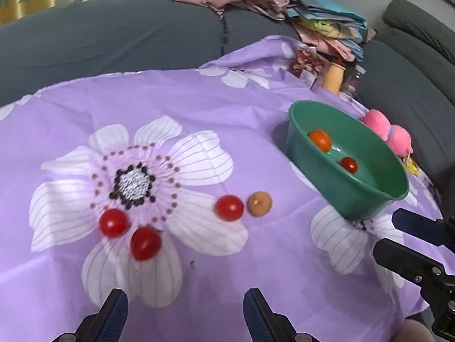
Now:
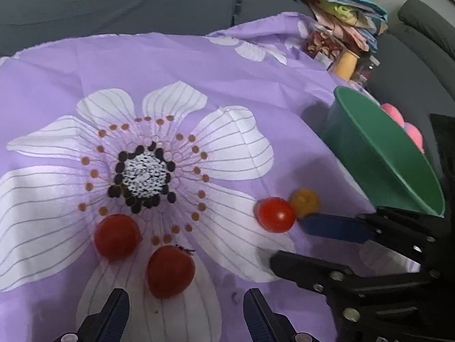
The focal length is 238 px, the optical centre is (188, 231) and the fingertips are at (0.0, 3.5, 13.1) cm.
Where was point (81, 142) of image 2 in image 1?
[91, 164]
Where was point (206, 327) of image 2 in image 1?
[170, 281]
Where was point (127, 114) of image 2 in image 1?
[123, 144]
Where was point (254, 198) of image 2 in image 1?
[214, 197]
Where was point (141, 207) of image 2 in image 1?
[131, 205]
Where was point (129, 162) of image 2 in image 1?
[123, 176]
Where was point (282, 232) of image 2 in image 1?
[234, 220]
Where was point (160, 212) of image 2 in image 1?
[145, 209]
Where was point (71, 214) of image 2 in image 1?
[86, 210]
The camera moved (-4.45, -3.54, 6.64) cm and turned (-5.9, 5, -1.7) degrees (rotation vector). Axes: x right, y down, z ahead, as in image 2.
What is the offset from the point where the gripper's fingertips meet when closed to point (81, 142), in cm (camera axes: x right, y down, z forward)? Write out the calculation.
Match in image 1: (91, 164)
Lens distortion: noticeable, but triangulation still works here
Corrected for the turn = (91, 164) rotated by (5.9, -5, 1.7) degrees = (64, 130)
Parallax in x = 64 - 81 = -17 px
Pixels from centre = 64 - 188 = -124 px
Depth = (focal length * move right - pixels from centre * move ahead) / parallax = (238 * (-4.45) - (-124) * 6.64) / (-17) = (-1059.1 - (-823.36)) / (-17) = -235.74 / (-17) = 13.9 cm
Right of the camera ~ -7.1 cm
Down from the camera ~ -5.9 cm
Offset = (right, down, depth) - fingertips = (-7.1, -5.9, 13.9) - (0.0, 3.5, 13.1) = (-7.1, -9.4, 0.8) cm
Is that point where the fingertips would close? no
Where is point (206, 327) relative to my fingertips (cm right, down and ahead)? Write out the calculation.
Match in image 1: (170, 281)
Lens distortion: small
Corrected for the turn = (170, 281) rotated by (5.9, -5, 1.7) degrees = (148, 255)
Parallax in y = 255 - 327 = -72 px
Pixels from centre = 255 - 231 = 24 px
Depth = (focal length * move down - pixels from centre * move ahead) / parallax = (238 * (-3.54) - 24 * 6.64) / (-72) = (-842.52 - 159.36) / (-72) = -1001.88 / (-72) = 13.9 cm
Right of the camera ~ 1.2 cm
Down from the camera ~ 5.9 cm
Offset = (right, down, depth) - fingertips = (1.2, 5.9, 13.9) - (0.0, 3.5, 13.1) = (1.2, 2.4, 0.8) cm
Is that point where the fingertips would close? no
